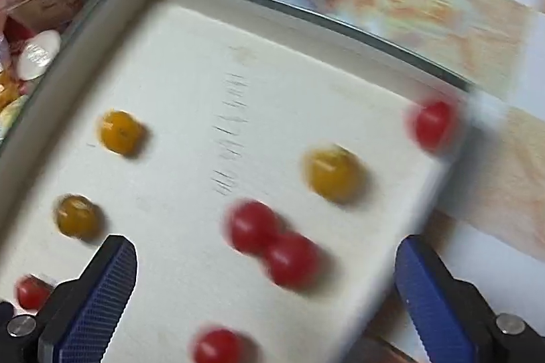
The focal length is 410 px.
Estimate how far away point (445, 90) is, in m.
0.162
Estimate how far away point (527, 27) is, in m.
0.186
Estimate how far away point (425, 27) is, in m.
0.202
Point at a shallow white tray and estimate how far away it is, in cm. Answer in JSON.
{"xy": [235, 84], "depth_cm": 21.4}
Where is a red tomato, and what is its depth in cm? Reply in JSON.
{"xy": [250, 222], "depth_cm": 16.7}
